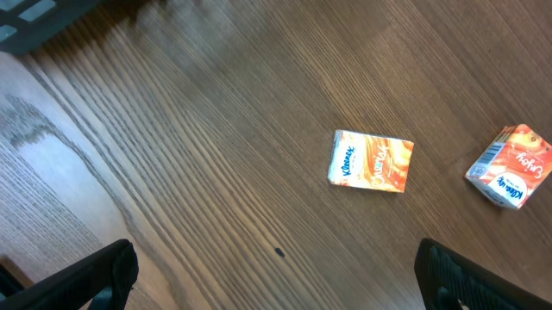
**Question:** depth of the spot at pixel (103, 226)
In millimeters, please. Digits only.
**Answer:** 275

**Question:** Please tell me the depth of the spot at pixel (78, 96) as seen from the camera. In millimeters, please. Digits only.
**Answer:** 266

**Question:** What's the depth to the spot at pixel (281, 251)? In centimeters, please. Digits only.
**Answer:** 29.1

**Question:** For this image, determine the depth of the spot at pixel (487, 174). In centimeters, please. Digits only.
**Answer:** 28.0

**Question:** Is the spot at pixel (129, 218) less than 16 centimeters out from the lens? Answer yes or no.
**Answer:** No.

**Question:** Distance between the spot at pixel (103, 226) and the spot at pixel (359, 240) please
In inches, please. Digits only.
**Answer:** 10.3

